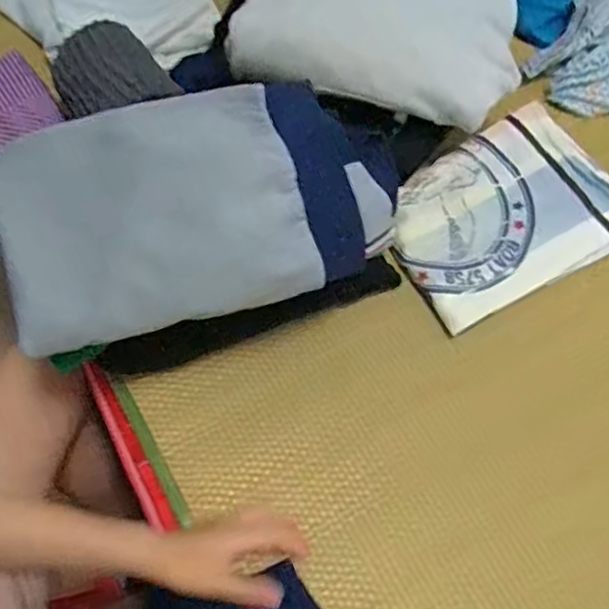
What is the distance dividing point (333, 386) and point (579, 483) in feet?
0.85

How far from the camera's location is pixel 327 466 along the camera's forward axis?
602 millimetres

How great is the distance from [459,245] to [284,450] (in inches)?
12.43

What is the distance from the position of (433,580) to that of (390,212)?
34.7 centimetres

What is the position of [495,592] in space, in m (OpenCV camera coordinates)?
(0.177, 0.272, 0.553)

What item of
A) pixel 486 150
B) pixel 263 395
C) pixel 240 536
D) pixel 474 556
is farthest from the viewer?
pixel 486 150

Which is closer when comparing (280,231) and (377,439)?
(280,231)

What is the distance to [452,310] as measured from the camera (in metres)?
0.68

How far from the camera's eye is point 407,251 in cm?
70.7

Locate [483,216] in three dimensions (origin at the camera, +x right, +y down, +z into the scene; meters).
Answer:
(0.208, -0.101, 0.732)

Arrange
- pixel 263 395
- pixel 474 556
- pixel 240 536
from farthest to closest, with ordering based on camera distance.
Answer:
pixel 263 395 → pixel 474 556 → pixel 240 536

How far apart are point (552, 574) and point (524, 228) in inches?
14.94

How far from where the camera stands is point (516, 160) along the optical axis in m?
0.76

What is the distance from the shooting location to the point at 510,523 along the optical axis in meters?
0.58

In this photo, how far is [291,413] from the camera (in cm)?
62.6

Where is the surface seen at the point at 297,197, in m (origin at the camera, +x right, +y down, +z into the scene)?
(-0.008, -0.092, 0.533)

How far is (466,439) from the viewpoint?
62.2cm

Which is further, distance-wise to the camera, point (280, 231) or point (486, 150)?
point (486, 150)

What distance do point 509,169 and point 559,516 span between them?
406mm

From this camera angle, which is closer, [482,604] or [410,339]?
[482,604]

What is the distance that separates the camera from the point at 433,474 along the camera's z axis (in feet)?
1.97

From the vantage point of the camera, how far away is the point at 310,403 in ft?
2.07
